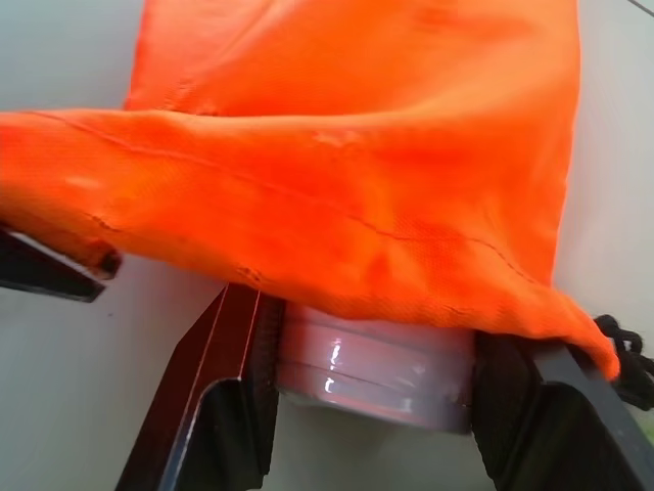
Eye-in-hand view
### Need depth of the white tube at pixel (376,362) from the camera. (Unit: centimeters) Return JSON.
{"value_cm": 6.8}

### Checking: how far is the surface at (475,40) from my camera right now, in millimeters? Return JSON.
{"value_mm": 102}

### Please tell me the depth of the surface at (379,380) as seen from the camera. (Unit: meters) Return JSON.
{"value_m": 0.068}

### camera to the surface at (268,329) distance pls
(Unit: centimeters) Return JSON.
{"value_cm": 6.9}

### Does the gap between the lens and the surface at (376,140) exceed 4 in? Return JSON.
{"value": false}

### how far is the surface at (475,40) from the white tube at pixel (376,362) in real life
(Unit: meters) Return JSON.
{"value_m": 0.085}

